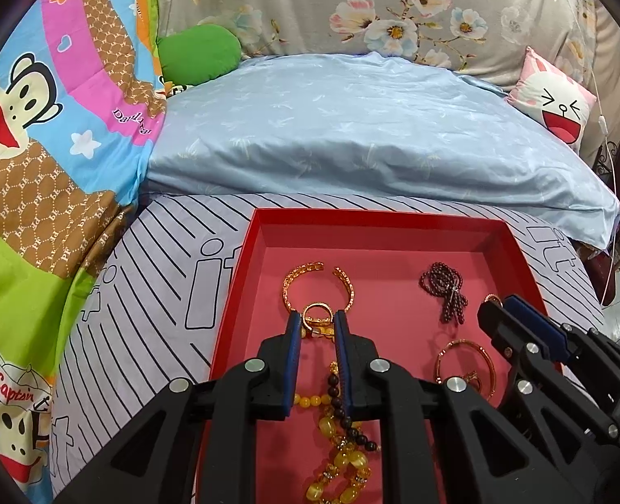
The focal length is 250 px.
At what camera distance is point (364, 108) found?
40.4 centimetres

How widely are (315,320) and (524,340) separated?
0.475ft

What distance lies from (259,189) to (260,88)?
361 millimetres

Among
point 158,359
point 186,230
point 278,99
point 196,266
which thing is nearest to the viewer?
point 158,359

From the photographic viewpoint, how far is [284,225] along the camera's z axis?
0.22 m

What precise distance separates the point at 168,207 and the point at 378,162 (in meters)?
0.30

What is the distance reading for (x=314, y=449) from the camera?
13.0 centimetres

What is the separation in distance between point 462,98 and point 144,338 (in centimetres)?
87.6

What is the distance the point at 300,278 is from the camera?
0.719ft

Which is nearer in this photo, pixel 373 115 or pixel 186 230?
pixel 186 230

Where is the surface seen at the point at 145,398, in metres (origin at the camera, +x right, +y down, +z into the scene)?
(-0.138, 0.121, 0.150)

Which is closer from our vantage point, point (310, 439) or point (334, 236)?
point (310, 439)

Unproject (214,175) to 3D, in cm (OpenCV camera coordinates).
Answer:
(-14.3, -11.3, 34.4)

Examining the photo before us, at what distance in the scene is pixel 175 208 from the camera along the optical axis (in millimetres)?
297

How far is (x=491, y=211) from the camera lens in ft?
0.88

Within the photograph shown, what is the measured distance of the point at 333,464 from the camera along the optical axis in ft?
0.40

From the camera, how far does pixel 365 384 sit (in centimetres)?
7.2

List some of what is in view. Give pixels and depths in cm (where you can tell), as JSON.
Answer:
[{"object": "chunky yellow bead strand", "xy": [345, 460]}, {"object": "gold cuff bangle", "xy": [285, 287]}, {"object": "bunched dark bead strand", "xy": [443, 279]}, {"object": "pale blue quilt", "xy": [357, 129], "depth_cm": 34.0}, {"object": "red tray", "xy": [234, 296], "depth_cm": 16.3}, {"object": "small gold ring", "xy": [318, 304]}]
